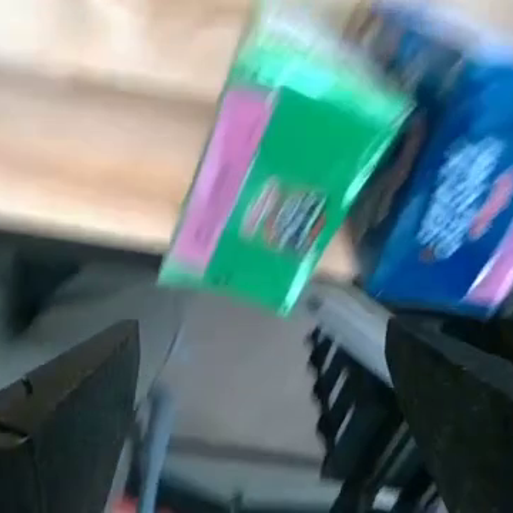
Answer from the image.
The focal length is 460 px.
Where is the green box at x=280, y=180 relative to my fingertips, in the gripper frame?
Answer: Right: 0.004 m, up: 0.032 m, forward: 0.023 m.
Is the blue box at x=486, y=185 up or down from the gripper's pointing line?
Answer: Up.
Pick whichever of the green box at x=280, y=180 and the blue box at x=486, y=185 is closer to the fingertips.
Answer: The green box.
